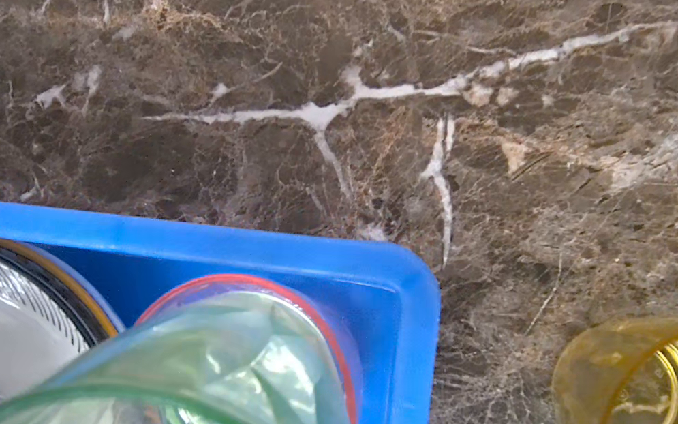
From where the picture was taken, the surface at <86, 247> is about 15.9 centimeters away.
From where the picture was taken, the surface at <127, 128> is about 27.2 centimeters away.
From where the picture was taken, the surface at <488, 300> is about 22.7 centimeters away.
